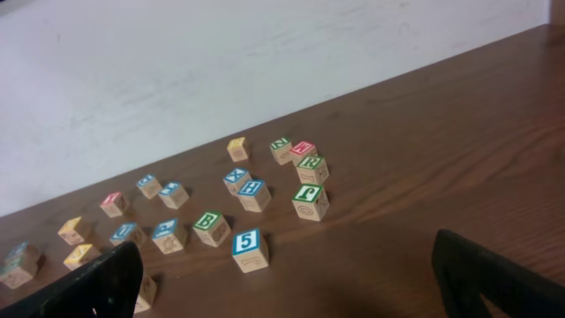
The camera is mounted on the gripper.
Q: how far away is the block at pixel [250, 250] from the cube at pixel [311, 202]
A: Roughly 8.4 centimetres.
Q: How wide is the cube at pixel [311, 202], for grasping purposes?
A: Roughly 4.2 centimetres.
Q: Can you estimate how wide the block at pixel [250, 250] actually is?
A: Roughly 3.8 centimetres.
